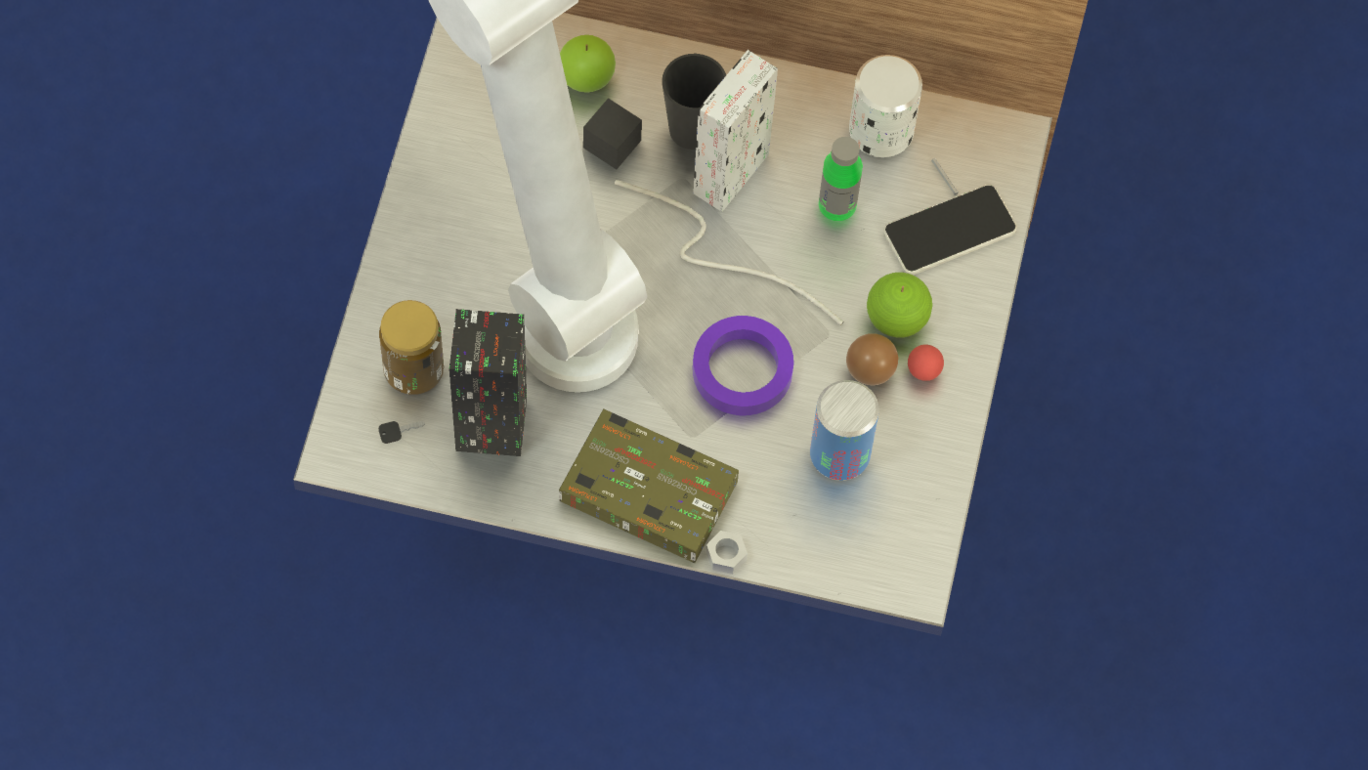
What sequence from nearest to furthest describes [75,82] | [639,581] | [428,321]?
[428,321] → [639,581] → [75,82]

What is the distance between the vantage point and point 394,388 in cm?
367.6

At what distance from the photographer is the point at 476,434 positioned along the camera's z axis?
360.8 centimetres

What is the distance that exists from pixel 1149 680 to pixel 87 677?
1349mm

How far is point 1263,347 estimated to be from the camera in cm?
451.3

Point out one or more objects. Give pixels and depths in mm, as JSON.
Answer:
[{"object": "ball", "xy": [925, 363], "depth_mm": 3672}, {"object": "box", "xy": [734, 130], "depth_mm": 3638}]

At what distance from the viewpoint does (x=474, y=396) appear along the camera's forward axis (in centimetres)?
352.1

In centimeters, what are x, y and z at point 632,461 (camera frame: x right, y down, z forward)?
(-5.5, 8.2, 361.7)

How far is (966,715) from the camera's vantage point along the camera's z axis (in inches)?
168.45

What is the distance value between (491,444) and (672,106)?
0.432m

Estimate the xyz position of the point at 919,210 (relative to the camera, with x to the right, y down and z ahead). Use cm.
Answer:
(26.5, -19.6, 378.8)

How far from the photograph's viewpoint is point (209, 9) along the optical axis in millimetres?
4692

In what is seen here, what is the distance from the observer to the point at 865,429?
354.5 cm

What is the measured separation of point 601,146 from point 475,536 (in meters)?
0.765

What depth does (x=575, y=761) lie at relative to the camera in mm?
4238

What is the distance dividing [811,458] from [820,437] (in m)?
0.078

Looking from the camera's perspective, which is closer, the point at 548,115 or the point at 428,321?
the point at 548,115

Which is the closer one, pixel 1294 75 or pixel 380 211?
pixel 380 211
